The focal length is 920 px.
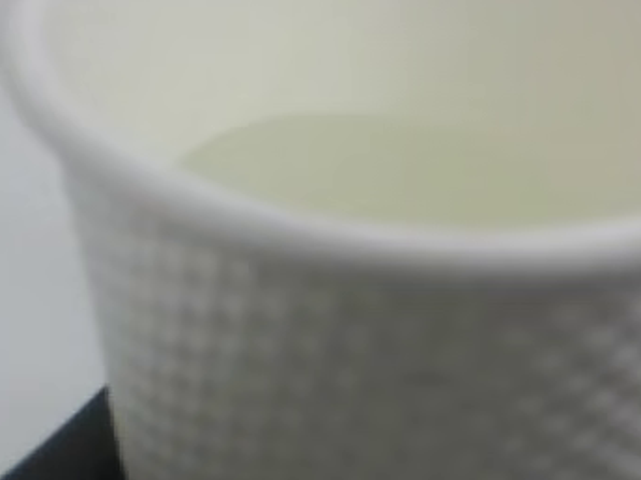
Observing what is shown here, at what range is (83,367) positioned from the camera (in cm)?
33.3

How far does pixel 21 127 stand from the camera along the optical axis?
471mm

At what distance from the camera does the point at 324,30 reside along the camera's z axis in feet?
0.370

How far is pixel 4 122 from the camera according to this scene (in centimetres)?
47.5

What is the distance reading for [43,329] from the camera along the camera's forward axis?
0.348m

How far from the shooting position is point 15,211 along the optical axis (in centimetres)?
41.0
